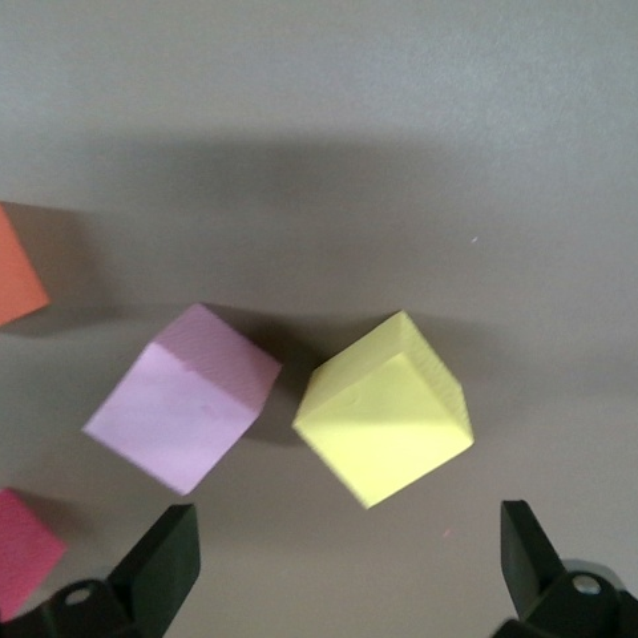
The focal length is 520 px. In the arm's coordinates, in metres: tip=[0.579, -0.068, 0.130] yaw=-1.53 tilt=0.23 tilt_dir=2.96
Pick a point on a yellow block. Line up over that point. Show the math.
Yellow block: pixel (383, 411)
Going straight down, the gripper lands at: (367, 398)
Gap right in the picture ≈ 0.007 m
Gap up in the picture ≈ -0.006 m
Picture right, in the arm's axes = (cos(yaw), sin(yaw)) = (cos(-1.53), sin(-1.53)) = (0.041, -0.999)
Picture up, in the arm's axes = (-sin(yaw), cos(yaw)) = (0.999, 0.041)
Move = gap right · picture right + gap up · picture up = 0.007 · (0.041, -0.999) + (-0.006) · (0.999, 0.041) = (-0.006, -0.007) m
New position = tip + move = (0.579, -0.068) + (-0.006, -0.007) = (0.573, -0.075) m
Length of the move = √((-0.006)² + (-0.007)²) = 0.009 m
Lined up before moving (within 0.02 m)? 0.009 < 0.02, so yes
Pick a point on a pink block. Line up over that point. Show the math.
Pink block: pixel (7, 552)
Going straight down, the gripper lands at: (367, 398)
Gap right in the picture ≈ -0.229 m
Gap up in the picture ≈ -0.128 m
Picture right, in the arm's axes = (cos(yaw), sin(yaw)) = (cos(-1.53), sin(-1.53)) = (0.041, -0.999)
Picture up, in the arm's axes = (-sin(yaw), cos(yaw)) = (0.999, 0.041)
Move = gap right · picture right + gap up · picture up = -0.229 · (0.041, -0.999) + (-0.128) · (0.999, 0.041) = (-0.137, 0.224) m
New position = tip + move = (0.579, -0.068) + (-0.137, 0.224) = (0.442, 0.156) m
Length of the move = √((-0.137)² + 0.224²) = 0.263 m
Lined up before moving (within 0.02 m)? 0.263 ≥ 0.02, so no
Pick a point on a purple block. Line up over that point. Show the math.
Purple block: pixel (200, 382)
Going straight down, the gripper lands at: (367, 398)
Gap right in the picture ≈ -0.078 m
Gap up in the picture ≈ 0.006 m
Picture right, in the arm's axes = (cos(yaw), sin(yaw)) = (cos(-1.53), sin(-1.53)) = (0.041, -0.999)
Picture up, in the arm's axes = (-sin(yaw), cos(yaw)) = (0.999, 0.041)
Move = gap right · picture right + gap up · picture up = -0.078 · (0.041, -0.999) + 0.006 · (0.999, 0.041) = (0.003, 0.078) m
New position = tip + move = (0.579, -0.068) + (0.003, 0.078) = (0.582, 0.010) m
Length of the move = √(0.003² + 0.078²) = 0.078 m
Lined up before moving (within 0.02 m)? 0.078 ≥ 0.02, so no
